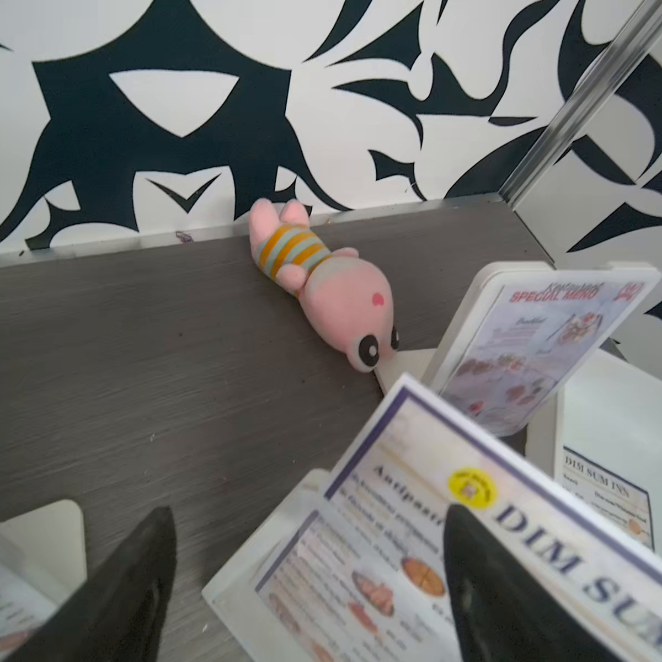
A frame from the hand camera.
**Question:** What lateral correction lines the TCP up with the DIM SUM INN menu seen at x=353, y=587? Give it in centimeters. Just the number. Positive means right.
**Answer:** +2.2

**Question:** Exercise: find the lateral displacement from the fingertips to the pink plush toy. Give it in centimeters. Just the number. Count right as positive.
**Answer:** +4.1

**Question:** wrist camera vertical offset from the gripper axis to the DIM SUM INN menu seen at x=353, y=587
Give it in centimeters. Just the number. Positive means down.
**Answer:** +8.4

**Question:** What depth does the camera see the DIM SUM INN menu seen at x=353, y=587 at? Give it in centimeters. Just the number.
**Answer:** 16.3

**Question:** How much approach distance remains between the fingertips and the pink plush toy? Give it in centimeters. Just the number.
**Answer:** 28.4

